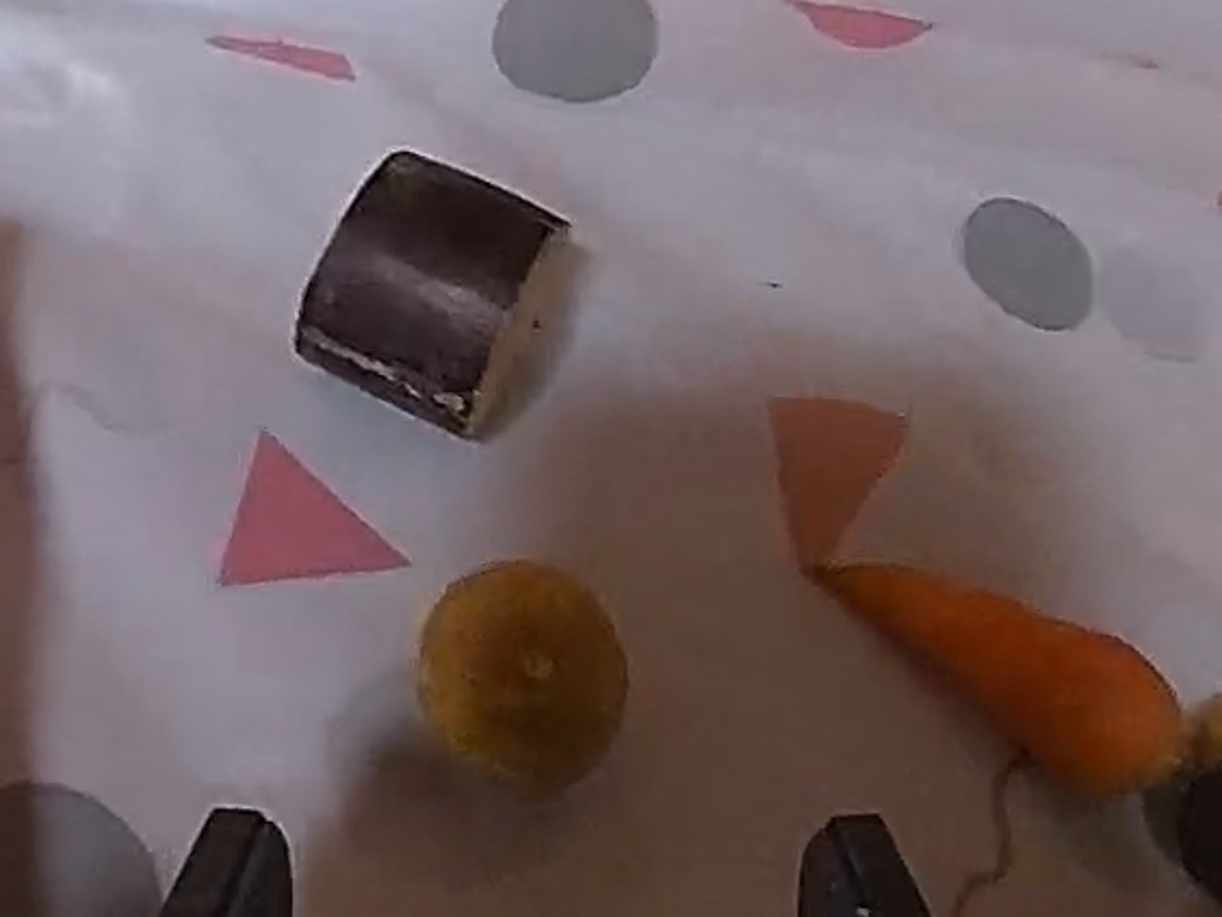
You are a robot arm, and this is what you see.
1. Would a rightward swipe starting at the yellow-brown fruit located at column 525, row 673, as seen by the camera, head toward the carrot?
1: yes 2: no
1: yes
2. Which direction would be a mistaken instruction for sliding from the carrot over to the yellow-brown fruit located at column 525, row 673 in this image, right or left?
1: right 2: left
1: right
